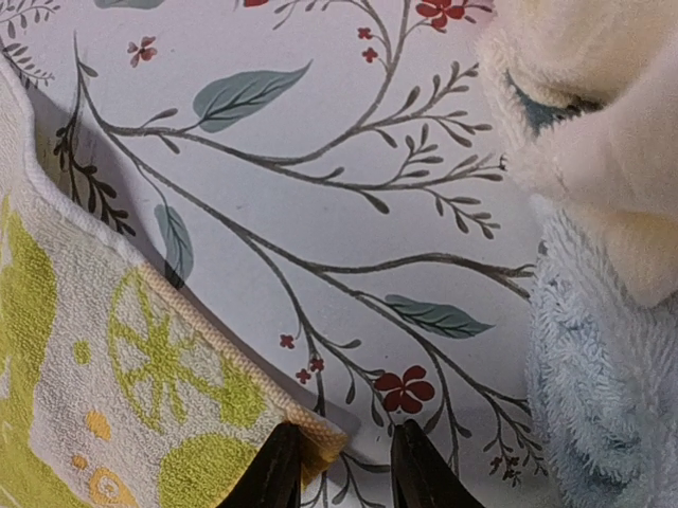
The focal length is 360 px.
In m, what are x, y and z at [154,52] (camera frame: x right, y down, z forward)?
(-0.055, -0.059, 0.085)

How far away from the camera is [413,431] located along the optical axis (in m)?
0.083

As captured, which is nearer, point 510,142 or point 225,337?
point 510,142

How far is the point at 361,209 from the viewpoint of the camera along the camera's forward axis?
0.088m

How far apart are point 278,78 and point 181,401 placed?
93 millimetres

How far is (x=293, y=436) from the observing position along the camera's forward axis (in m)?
0.087

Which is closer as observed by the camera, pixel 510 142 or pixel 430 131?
pixel 510 142

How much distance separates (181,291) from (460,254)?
74 mm

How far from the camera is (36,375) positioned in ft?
0.294

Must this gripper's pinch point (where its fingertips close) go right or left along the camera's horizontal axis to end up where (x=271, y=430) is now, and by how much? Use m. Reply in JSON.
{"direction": "left", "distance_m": 0.021}

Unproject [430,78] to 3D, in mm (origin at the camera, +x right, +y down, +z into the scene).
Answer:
(23, -45, 84)

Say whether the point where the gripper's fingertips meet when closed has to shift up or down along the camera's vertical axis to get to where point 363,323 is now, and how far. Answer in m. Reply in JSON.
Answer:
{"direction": "up", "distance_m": 0.034}

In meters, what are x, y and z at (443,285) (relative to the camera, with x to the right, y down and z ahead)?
(0.026, 0.008, 0.089)

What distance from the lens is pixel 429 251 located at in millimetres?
89

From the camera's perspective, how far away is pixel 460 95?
84 mm

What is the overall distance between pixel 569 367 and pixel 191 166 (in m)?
0.106

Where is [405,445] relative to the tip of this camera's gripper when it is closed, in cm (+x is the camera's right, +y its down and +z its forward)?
(1.5, -0.2, -0.9)

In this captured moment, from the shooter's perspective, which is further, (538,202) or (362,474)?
(362,474)

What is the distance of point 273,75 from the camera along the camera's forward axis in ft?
0.280

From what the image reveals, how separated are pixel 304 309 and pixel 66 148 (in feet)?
0.300

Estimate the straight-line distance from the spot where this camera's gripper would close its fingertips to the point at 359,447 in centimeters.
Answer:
0.6

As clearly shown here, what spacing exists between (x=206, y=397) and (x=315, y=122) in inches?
3.14

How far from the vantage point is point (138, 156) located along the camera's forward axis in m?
0.088

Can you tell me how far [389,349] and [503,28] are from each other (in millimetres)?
84

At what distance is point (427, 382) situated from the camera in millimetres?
92
